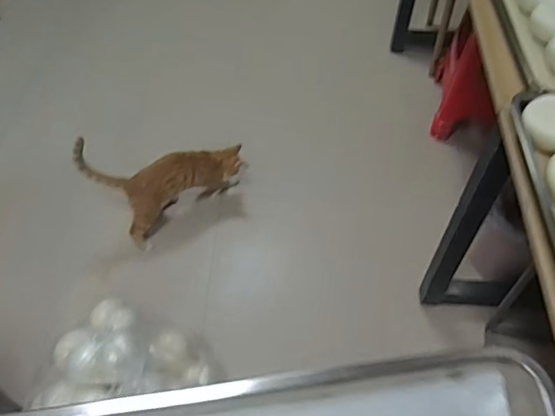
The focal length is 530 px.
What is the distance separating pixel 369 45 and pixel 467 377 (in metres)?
1.913

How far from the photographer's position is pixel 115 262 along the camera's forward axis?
1582 mm

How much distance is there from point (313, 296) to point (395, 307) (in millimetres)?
231

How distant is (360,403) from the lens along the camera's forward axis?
0.460m

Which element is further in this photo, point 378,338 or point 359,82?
point 359,82

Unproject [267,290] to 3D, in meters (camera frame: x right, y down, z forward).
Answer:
(-0.029, 0.236, 1.519)

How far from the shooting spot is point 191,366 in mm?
1188

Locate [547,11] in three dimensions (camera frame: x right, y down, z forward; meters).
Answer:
(0.503, -0.366, 0.989)

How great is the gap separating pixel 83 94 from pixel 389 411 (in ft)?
6.551

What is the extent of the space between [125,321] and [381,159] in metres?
0.910

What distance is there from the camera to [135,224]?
155.2cm

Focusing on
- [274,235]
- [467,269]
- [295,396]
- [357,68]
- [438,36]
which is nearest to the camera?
[295,396]

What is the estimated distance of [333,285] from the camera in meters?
1.479

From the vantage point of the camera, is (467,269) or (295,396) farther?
(467,269)

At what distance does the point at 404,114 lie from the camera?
1994 mm

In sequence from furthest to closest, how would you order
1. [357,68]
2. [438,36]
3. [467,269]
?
[357,68] > [438,36] > [467,269]

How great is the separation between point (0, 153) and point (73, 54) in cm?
60.0

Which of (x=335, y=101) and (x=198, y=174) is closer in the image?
(x=198, y=174)

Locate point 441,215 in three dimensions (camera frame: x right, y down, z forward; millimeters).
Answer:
(456, 20, 1474)

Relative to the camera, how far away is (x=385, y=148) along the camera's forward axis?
168.8 cm

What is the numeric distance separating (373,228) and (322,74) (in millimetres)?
921

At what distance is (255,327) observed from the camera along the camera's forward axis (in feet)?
4.830

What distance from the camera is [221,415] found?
18.40 inches
